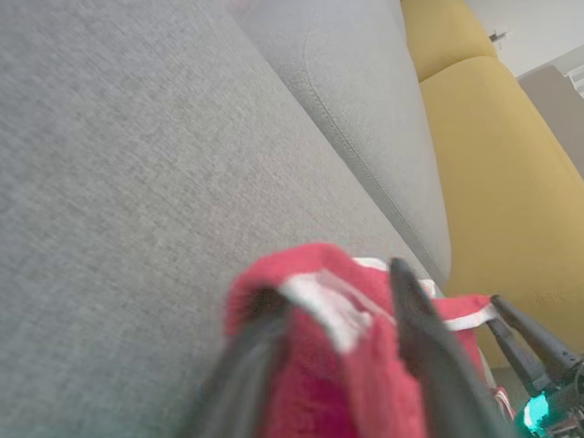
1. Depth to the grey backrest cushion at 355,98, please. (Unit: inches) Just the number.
20
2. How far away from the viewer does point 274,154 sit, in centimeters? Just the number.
21
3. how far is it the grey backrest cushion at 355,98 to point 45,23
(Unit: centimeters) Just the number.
43
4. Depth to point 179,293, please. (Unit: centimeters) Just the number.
13
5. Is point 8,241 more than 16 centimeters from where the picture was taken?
no
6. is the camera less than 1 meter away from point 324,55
yes
